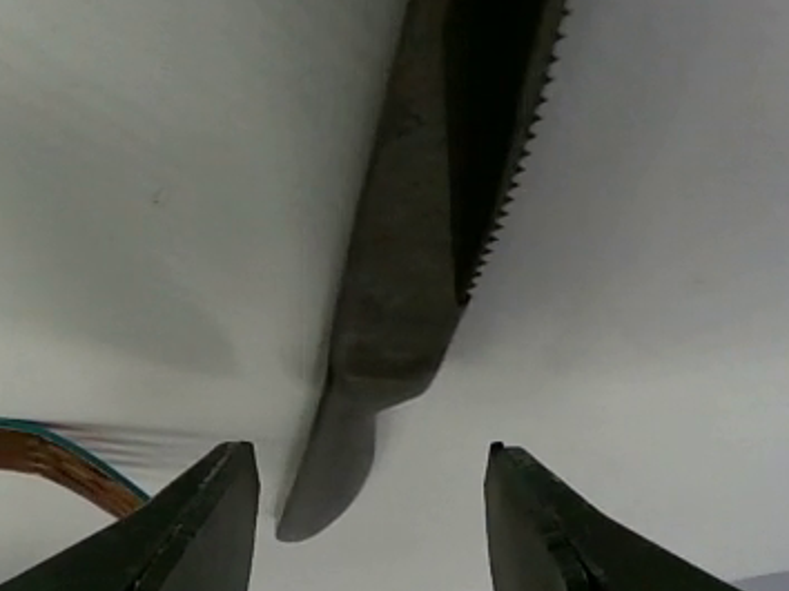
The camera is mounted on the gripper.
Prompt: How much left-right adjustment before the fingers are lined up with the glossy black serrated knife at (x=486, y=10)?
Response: Right 0.011 meters

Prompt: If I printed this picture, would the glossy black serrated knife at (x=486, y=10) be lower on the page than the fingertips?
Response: No

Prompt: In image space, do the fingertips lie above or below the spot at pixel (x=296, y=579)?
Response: Above

